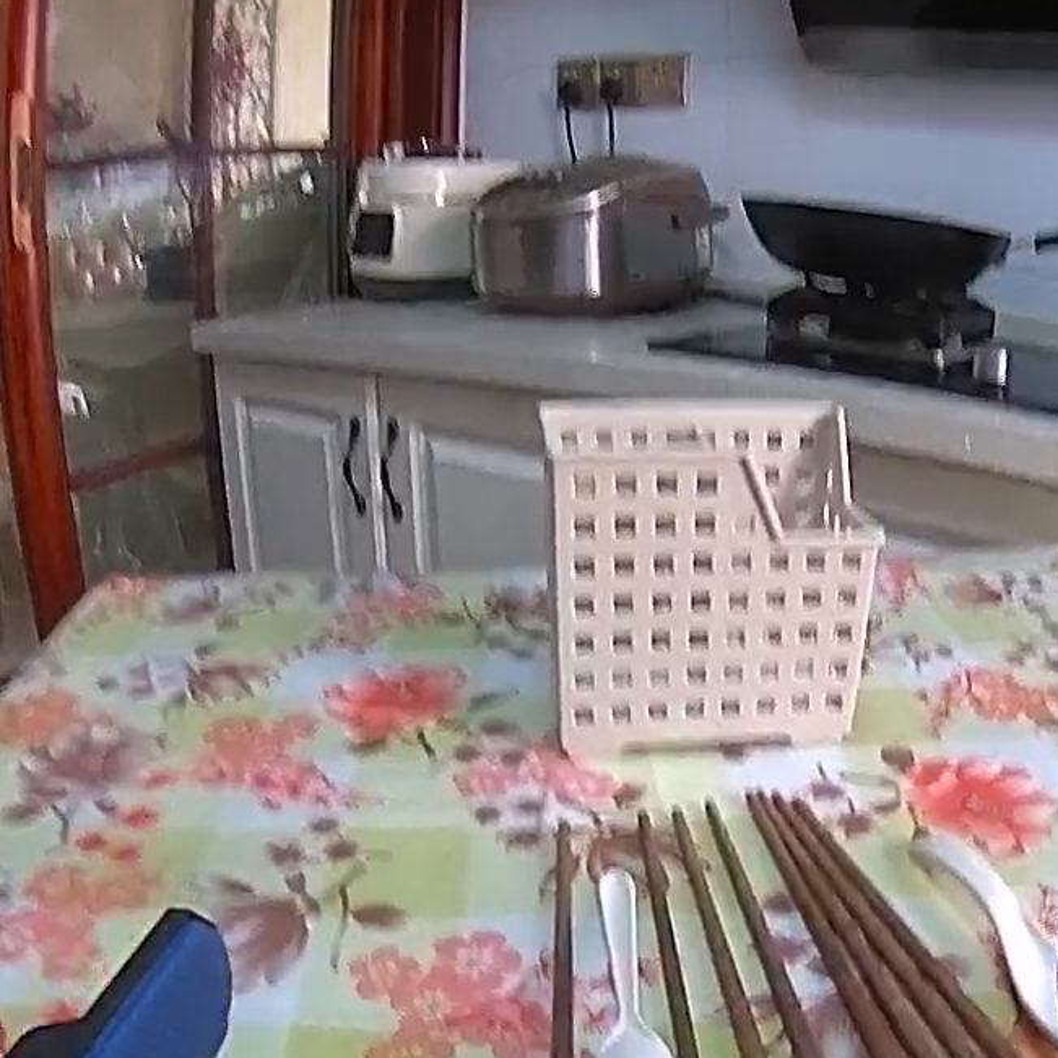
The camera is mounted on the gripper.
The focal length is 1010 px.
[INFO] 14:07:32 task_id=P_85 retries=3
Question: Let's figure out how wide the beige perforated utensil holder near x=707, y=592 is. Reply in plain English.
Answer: Approximately 5.8 inches.

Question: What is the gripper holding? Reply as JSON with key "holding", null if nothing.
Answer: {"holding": null}

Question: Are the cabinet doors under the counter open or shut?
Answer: Shut

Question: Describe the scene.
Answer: This is a kitchen with a table covered by a floral cloth, on which stand a beige perforated holder, several brown chopsticks and white spoons. Behind it, a counter with pale cabinets holds two cookers and a black wok on a stove. A glass-paned door with a reddish-brown wooden frame is on the left.

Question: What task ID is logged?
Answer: The logged task ID is P_85.

